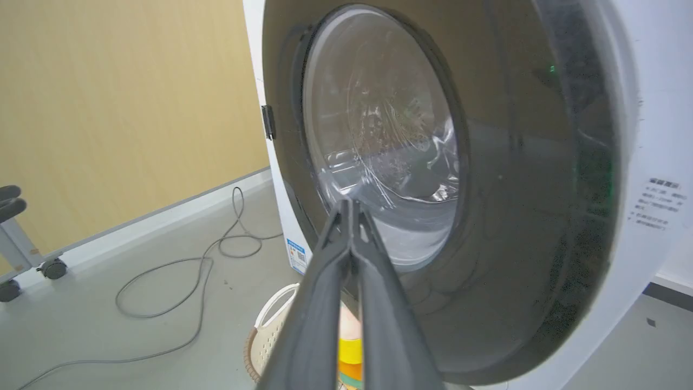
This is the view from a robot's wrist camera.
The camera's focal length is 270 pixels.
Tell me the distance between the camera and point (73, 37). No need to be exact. Approx. 658 mm.
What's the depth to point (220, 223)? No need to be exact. Approx. 1048 mm.
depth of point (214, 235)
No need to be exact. Approx. 982 mm.
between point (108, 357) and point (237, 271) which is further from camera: Point (237, 271).
